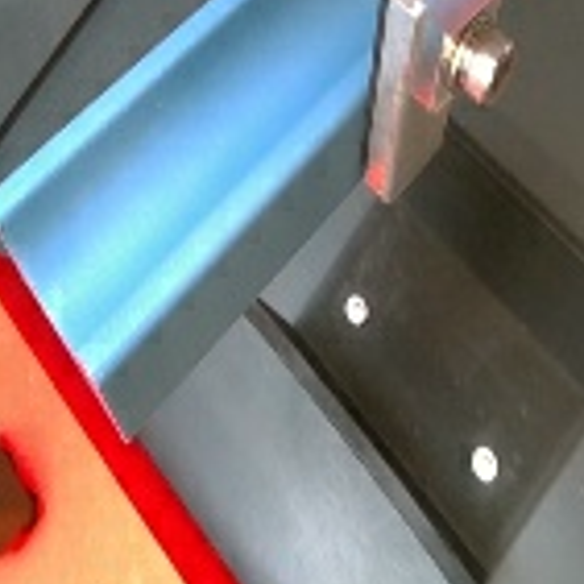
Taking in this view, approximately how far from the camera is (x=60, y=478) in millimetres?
293

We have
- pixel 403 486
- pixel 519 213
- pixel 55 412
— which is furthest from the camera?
pixel 55 412

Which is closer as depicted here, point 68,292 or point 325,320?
point 68,292

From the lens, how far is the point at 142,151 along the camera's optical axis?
125mm

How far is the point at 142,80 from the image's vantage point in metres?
0.123

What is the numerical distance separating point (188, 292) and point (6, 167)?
0.324m

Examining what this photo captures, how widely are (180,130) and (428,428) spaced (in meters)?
0.195

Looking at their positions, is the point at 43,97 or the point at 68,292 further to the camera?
the point at 43,97

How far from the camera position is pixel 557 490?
27.9 cm

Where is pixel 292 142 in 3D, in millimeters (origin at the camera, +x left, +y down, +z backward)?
(0, -23, -131)

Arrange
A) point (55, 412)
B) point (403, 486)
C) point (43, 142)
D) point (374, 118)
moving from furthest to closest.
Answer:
point (43, 142) > point (55, 412) > point (403, 486) > point (374, 118)

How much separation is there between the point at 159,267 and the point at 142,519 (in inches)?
7.05

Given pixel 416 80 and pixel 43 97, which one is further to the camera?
pixel 43 97

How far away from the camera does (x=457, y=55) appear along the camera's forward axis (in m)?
0.115

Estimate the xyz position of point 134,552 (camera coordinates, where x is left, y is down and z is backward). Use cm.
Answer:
(6.6, 8.1, -27.7)

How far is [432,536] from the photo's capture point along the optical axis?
0.761 feet

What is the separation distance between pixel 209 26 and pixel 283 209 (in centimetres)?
3.3

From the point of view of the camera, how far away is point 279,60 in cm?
14.4

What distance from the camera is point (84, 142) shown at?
0.381ft

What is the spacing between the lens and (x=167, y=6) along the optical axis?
15.03 inches

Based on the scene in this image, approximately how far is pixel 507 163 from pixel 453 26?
0.683ft

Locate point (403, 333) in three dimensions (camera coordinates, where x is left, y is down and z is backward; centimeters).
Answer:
(-5.1, 1.4, -30.2)

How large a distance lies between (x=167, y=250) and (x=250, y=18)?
0.045 m
